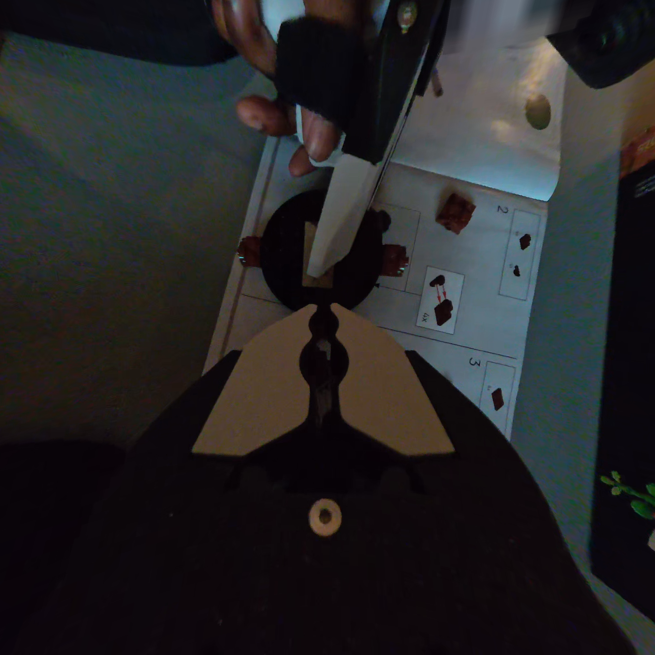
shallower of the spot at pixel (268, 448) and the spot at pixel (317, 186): The spot at pixel (268, 448)
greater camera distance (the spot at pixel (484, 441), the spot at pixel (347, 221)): The spot at pixel (347, 221)
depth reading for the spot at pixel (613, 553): 14 cm
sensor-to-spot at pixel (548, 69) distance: 18 cm
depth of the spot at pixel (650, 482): 13 cm
